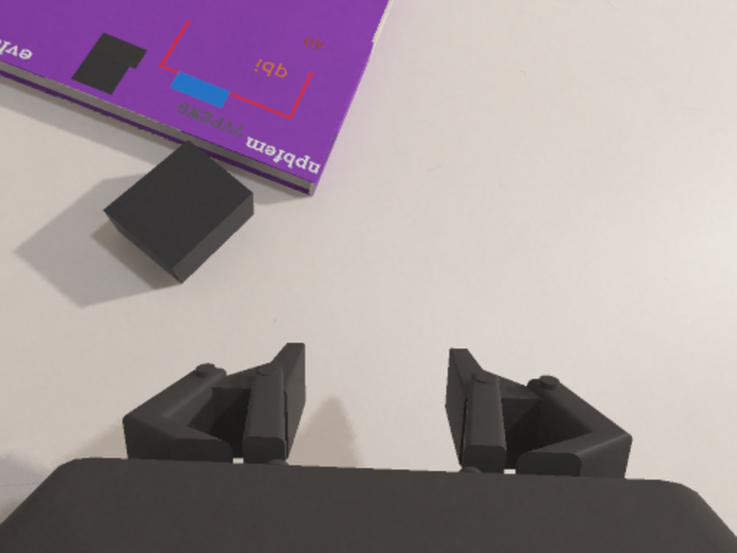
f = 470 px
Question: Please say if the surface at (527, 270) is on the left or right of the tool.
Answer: Right.

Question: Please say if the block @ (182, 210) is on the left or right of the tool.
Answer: Left.

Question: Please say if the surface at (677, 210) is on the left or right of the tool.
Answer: Right.

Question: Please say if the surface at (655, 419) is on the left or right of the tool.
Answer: Right.

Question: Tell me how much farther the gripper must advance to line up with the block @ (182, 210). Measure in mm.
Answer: 46 mm.

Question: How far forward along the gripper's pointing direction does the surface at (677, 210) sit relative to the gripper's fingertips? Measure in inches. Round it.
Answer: 5 in.

